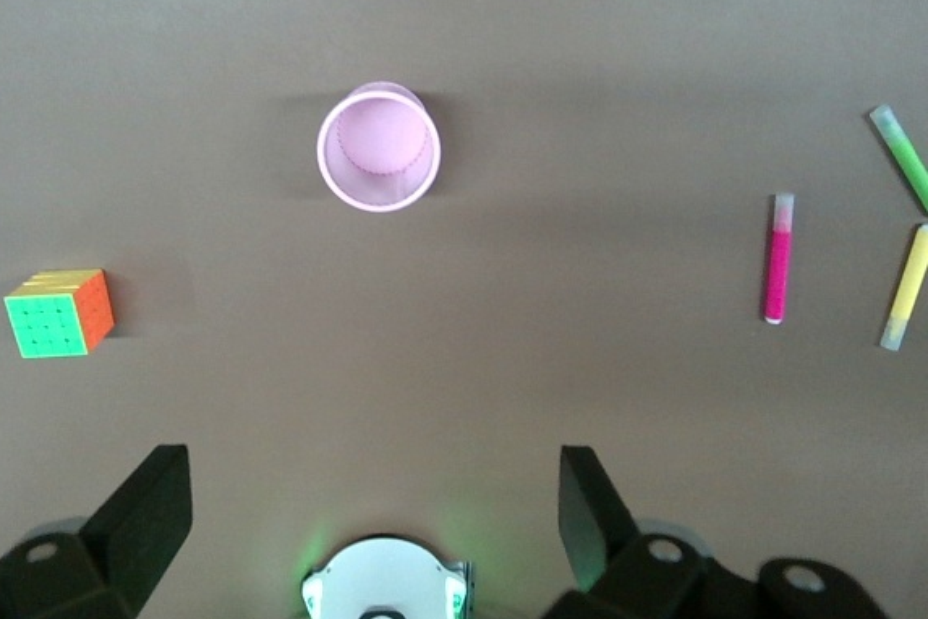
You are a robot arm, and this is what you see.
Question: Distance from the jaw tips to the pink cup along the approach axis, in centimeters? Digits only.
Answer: 39.9

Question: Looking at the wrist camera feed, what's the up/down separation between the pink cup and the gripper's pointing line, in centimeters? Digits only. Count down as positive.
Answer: -11.7

